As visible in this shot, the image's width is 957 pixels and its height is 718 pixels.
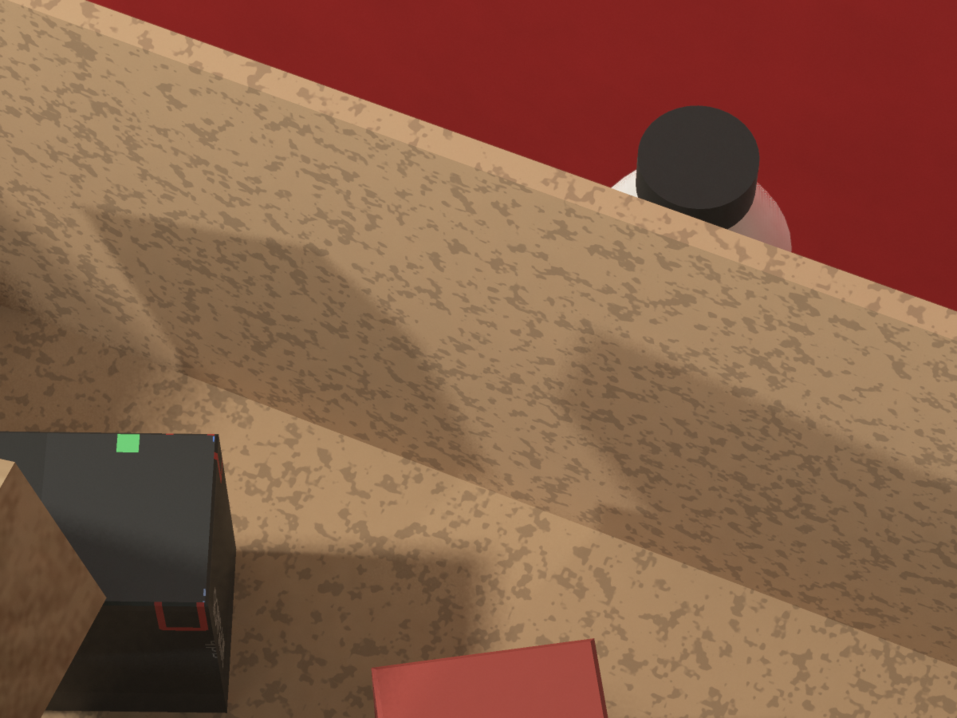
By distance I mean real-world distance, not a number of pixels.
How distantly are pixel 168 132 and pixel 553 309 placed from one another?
0.345 ft

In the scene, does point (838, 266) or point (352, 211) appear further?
point (838, 266)

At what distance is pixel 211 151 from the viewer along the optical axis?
0.83 metres

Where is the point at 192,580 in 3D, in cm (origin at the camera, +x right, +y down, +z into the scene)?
(-7.2, 5.6, 83.8)

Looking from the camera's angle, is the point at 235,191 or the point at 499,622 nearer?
the point at 235,191

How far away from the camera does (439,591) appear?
914 millimetres

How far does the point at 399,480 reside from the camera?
3.051 feet

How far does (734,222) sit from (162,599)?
171mm

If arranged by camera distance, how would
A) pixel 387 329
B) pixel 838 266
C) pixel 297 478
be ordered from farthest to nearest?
pixel 838 266 > pixel 297 478 > pixel 387 329

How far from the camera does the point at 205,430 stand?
93.8cm

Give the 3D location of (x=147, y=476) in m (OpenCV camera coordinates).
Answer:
(-0.085, 0.030, 0.852)

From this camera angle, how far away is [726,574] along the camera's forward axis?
912 millimetres

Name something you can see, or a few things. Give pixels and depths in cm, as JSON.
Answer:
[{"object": "box", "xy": [142, 563], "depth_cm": 84.0}]

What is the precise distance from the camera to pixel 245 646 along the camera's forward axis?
35.66 inches

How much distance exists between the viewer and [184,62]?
0.80m

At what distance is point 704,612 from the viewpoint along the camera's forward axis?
91.0 centimetres

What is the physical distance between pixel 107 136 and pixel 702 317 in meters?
0.16

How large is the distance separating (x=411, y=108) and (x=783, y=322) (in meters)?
0.63
